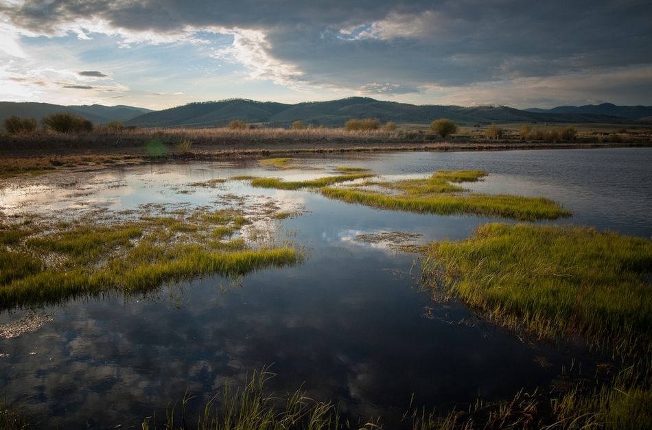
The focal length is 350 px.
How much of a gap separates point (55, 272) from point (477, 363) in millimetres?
8818

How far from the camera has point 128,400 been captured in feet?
14.9

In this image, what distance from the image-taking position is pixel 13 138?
39344 mm

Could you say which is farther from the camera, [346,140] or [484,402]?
[346,140]

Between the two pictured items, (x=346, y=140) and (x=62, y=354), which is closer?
(x=62, y=354)

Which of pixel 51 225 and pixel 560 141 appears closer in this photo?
pixel 51 225

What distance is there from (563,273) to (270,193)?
14.7 meters

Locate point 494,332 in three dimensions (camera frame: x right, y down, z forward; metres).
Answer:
(2.95, 2.05, 6.12)

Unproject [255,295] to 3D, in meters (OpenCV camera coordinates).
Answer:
(-1.52, 1.75, 7.54)

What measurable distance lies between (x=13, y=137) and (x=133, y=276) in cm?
4556

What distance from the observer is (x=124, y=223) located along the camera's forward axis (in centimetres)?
1262

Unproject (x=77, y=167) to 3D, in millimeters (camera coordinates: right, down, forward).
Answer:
(-22131, -4224, 31188)

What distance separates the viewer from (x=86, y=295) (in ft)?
24.1

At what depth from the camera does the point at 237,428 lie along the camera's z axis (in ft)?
12.3

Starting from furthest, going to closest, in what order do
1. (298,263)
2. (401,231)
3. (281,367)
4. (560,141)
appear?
(560,141), (401,231), (298,263), (281,367)

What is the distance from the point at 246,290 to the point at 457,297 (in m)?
4.61

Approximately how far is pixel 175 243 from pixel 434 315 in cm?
750

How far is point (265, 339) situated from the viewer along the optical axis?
19.6ft

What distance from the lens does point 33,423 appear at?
13.6 ft

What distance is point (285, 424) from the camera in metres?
4.07

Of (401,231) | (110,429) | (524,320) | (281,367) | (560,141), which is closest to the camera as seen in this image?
(110,429)

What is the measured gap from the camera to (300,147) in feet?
187

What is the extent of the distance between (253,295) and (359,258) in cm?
329
